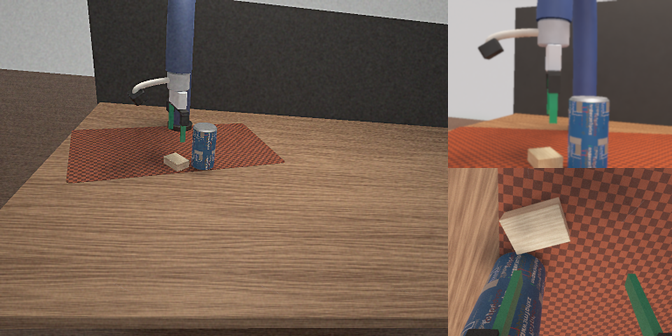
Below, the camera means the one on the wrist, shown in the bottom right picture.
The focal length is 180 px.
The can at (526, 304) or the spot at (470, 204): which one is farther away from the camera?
spot at (470, 204)
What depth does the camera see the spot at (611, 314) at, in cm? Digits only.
29.9
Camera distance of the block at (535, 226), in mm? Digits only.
184
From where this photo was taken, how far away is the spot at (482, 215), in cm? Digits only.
20.3
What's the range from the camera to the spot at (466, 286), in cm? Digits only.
26.4
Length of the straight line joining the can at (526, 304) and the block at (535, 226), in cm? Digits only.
7.5
